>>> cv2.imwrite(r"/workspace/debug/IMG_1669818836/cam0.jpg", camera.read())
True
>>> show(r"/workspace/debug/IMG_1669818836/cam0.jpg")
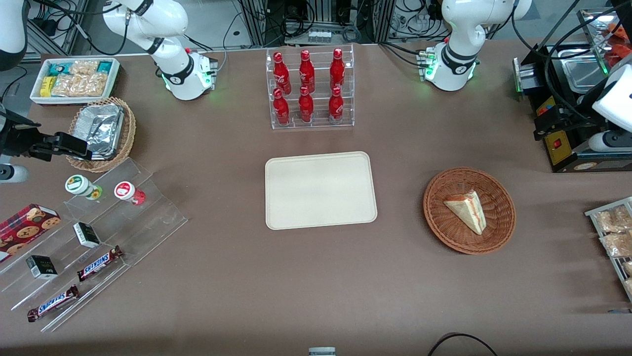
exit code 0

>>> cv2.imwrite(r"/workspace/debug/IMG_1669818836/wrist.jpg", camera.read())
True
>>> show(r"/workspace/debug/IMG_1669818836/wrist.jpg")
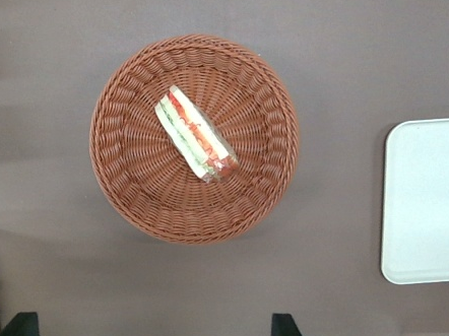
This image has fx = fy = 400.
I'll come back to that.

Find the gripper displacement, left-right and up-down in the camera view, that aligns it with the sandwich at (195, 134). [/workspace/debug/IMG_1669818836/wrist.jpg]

right 2.4 centimeters, up 6.9 centimeters

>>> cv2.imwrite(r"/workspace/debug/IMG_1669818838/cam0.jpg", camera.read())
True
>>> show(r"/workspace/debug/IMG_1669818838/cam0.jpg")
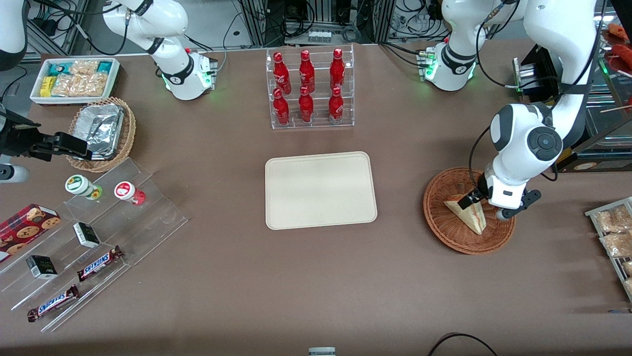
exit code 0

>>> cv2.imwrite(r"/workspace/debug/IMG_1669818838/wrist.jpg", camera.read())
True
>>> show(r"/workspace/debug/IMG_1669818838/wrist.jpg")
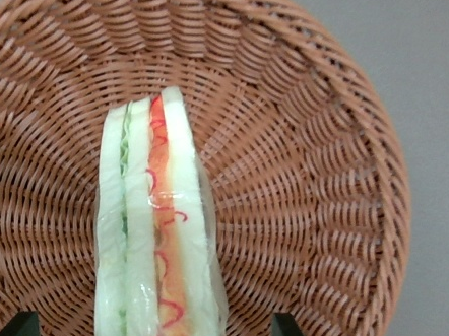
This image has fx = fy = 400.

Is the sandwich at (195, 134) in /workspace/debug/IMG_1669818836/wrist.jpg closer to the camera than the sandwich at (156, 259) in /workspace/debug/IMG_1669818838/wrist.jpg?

no

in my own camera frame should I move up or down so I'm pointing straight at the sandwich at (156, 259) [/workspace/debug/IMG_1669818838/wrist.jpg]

up

